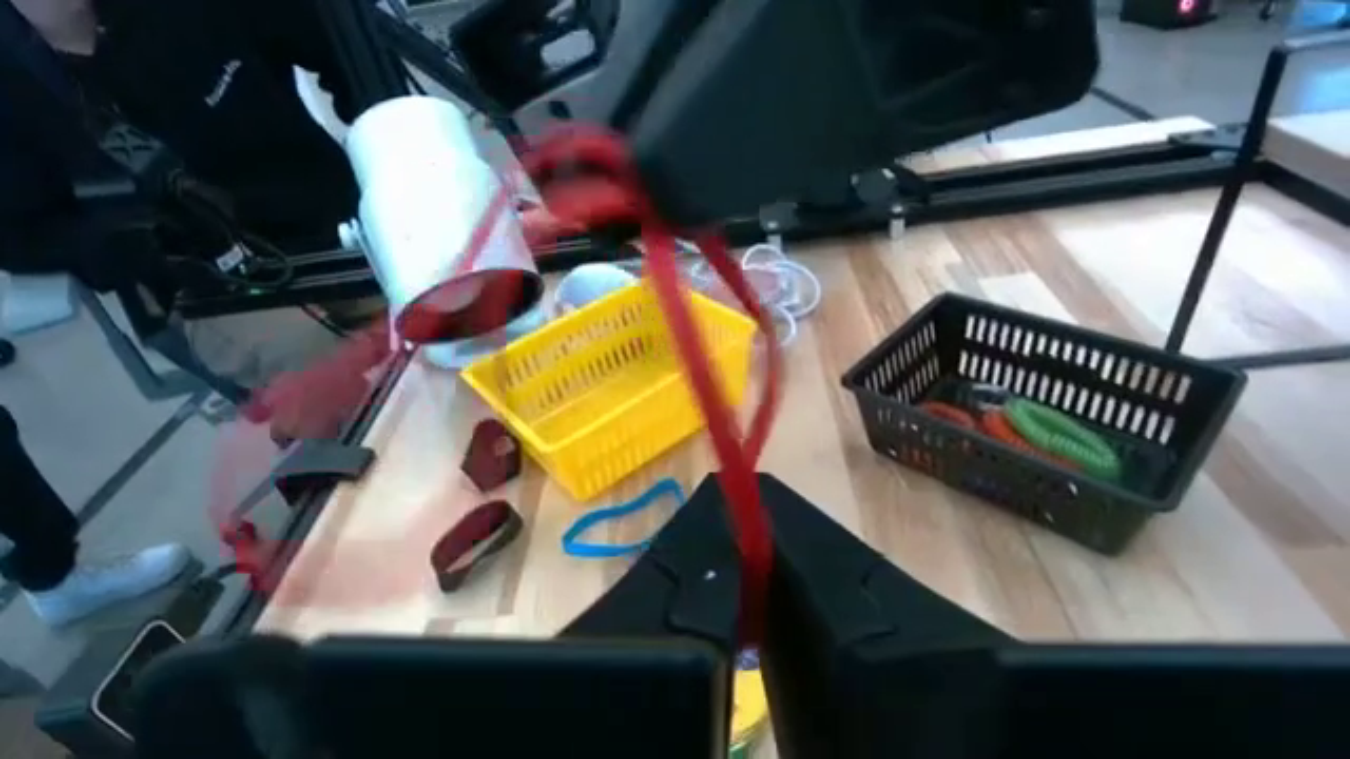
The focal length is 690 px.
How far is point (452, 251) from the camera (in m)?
0.475
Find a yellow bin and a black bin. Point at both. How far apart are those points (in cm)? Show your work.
Yellow bin: at (583, 386), depth ≈ 48.5 cm
Black bin: at (1150, 397), depth ≈ 35.6 cm
Difference across the image ≈ 31.5 cm
Depth difference = 48.5 - 35.6 = 12.9 cm
Straight-line distance = √(difference across the image² + depth difference²) = √(31.5² + 12.9²) = 34.0 cm
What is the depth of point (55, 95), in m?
0.590
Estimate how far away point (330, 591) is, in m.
0.373
